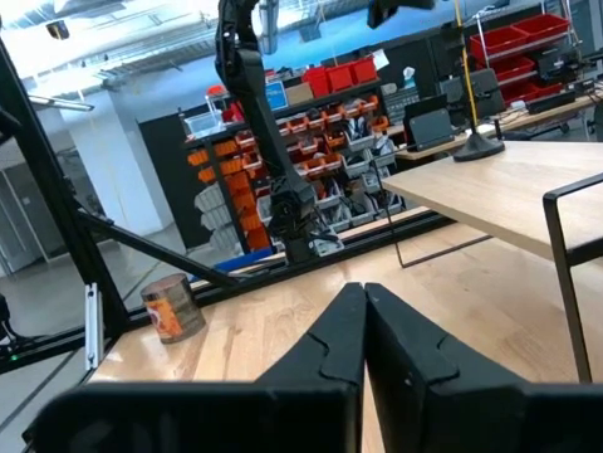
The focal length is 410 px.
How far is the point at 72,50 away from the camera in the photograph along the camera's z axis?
443.2 centimetres

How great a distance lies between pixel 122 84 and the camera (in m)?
4.724

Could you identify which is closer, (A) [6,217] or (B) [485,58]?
(B) [485,58]

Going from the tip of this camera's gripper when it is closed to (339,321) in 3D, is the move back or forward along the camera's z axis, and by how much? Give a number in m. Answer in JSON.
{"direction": "back", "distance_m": 0.028}

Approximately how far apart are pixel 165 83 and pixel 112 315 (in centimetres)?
450.7

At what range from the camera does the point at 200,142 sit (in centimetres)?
281.4

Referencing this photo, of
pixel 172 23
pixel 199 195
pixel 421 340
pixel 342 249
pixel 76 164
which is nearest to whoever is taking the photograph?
pixel 421 340

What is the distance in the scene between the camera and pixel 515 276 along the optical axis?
1.651ft

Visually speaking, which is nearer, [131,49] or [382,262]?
[382,262]

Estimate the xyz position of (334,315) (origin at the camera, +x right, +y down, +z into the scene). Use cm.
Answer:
(0.7, 1.8, 8.3)

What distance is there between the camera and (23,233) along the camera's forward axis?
4.818 m

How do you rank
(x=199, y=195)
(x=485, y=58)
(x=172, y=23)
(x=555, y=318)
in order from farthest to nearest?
(x=172, y=23)
(x=485, y=58)
(x=199, y=195)
(x=555, y=318)

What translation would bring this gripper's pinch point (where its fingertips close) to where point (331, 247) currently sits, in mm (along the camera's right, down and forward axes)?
(43, 21, 685)

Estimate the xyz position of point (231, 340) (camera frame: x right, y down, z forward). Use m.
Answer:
(-0.100, 0.165, 0.594)

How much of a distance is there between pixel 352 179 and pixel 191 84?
3.025m

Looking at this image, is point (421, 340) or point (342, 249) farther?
point (342, 249)

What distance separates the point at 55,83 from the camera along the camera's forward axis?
4637mm

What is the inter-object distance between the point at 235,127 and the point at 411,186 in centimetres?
241.8

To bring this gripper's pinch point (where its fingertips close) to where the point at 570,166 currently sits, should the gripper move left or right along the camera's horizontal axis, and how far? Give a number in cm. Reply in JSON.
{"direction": "right", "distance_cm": 23.9}

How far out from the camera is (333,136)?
2479 millimetres

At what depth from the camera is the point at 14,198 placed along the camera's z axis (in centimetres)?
471.6

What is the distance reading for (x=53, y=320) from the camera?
123.18 inches

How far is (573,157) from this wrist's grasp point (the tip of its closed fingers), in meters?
0.395

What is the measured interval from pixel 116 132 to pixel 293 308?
4871mm

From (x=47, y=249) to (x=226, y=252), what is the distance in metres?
2.948

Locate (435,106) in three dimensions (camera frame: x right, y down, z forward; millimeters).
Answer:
(770, -688, 2297)

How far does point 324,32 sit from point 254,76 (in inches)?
154.11
